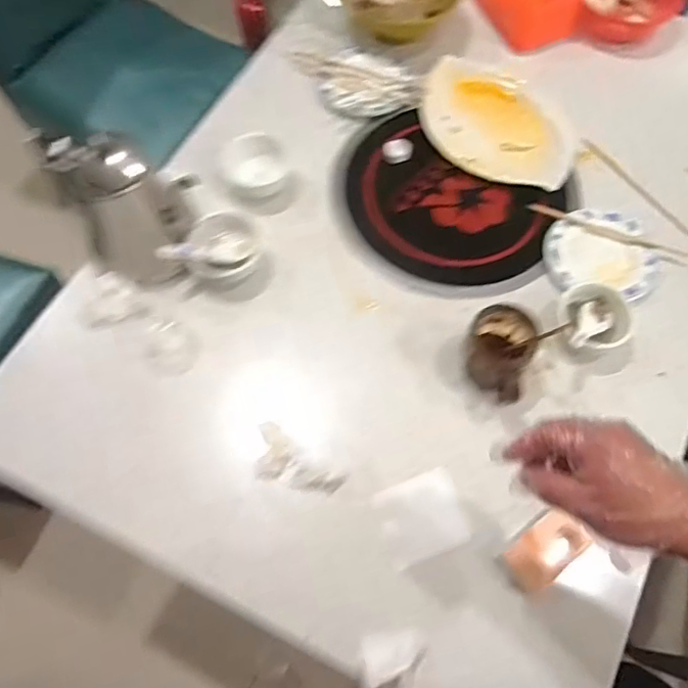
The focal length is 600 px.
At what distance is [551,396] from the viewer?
739 mm

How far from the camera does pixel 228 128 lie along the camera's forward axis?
87.9 cm

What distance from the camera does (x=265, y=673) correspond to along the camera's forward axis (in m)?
1.255

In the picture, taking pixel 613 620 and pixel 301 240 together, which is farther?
pixel 301 240

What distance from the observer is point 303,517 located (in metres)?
0.676

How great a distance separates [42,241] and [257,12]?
0.850m

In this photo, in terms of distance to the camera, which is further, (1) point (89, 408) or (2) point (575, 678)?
(1) point (89, 408)

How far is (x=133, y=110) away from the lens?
1.337 metres

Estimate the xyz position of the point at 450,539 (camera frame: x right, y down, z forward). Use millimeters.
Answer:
(122, 223, 664)

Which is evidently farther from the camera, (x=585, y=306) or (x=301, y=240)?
(x=301, y=240)

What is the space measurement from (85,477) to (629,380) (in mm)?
661

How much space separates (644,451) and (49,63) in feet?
4.719

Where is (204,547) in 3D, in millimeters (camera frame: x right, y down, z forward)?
(-152, 225, 658)

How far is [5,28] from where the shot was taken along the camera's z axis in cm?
127.5

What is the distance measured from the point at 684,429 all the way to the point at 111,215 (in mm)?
757

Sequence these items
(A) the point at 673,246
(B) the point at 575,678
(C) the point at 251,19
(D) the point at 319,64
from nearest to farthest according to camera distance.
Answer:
(B) the point at 575,678, (A) the point at 673,246, (D) the point at 319,64, (C) the point at 251,19

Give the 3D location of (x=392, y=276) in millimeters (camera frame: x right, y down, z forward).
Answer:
(67, -92, 820)

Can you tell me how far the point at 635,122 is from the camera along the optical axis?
2.993 feet

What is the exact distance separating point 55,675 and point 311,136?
1.314 meters

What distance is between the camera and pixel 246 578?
0.648 metres

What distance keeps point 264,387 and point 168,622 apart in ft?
2.749

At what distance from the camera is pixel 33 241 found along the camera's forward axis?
1.712 m

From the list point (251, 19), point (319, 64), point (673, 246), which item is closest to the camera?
point (673, 246)
